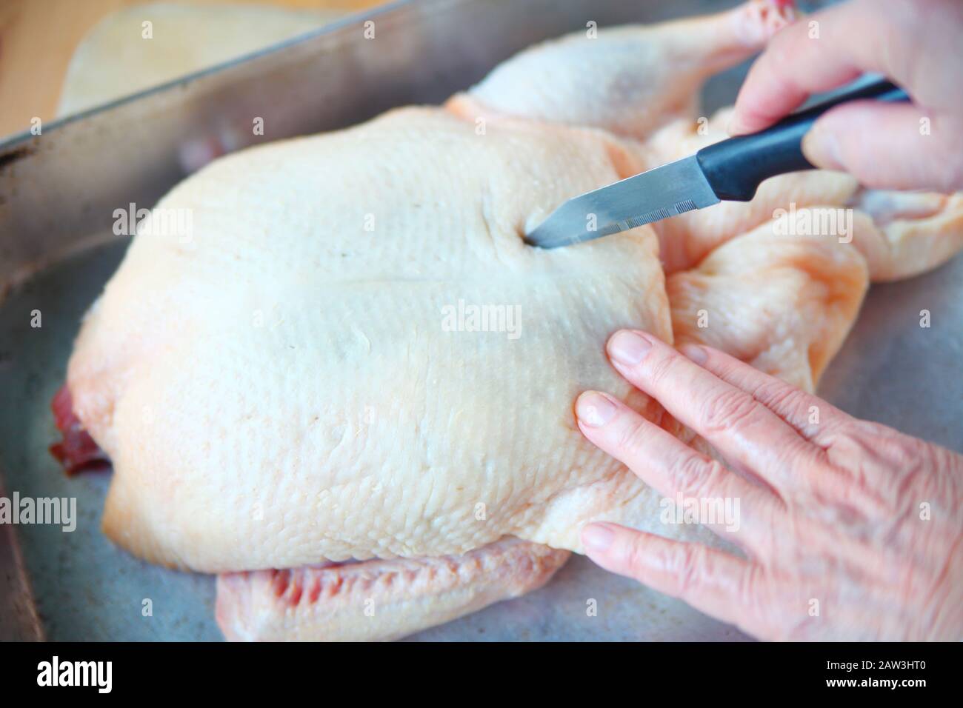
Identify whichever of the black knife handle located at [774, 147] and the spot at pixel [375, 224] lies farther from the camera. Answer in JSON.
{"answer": "spot at pixel [375, 224]"}
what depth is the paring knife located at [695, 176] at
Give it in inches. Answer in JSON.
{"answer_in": 17.2}
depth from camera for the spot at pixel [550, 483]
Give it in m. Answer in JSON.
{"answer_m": 0.476}
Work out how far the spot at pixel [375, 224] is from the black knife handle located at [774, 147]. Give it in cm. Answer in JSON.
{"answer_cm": 17.7}
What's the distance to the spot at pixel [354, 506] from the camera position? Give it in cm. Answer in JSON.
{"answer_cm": 46.2}
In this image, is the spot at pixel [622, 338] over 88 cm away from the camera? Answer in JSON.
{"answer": false}
